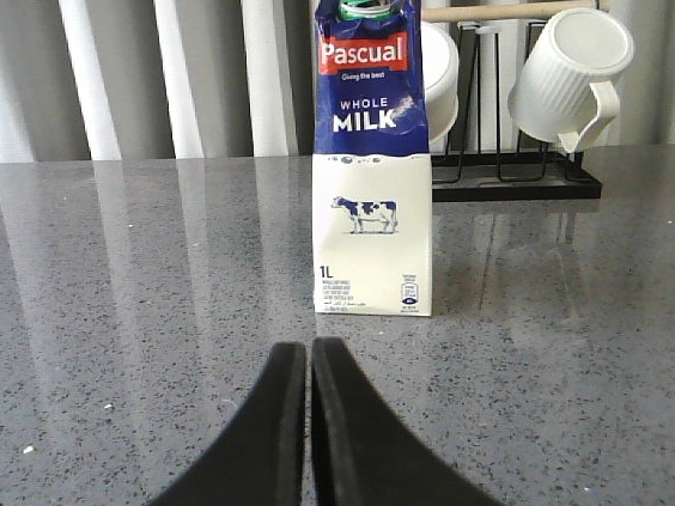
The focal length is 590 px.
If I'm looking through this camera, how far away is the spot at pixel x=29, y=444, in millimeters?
approx. 288 mm
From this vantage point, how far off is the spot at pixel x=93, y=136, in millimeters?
approx. 786 mm
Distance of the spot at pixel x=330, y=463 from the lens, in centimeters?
approx. 7.9 cm
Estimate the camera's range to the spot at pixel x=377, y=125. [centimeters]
approx. 32.5 cm
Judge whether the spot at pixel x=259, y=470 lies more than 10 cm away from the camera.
no
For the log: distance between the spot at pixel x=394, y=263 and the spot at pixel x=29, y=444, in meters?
approx. 0.216 m
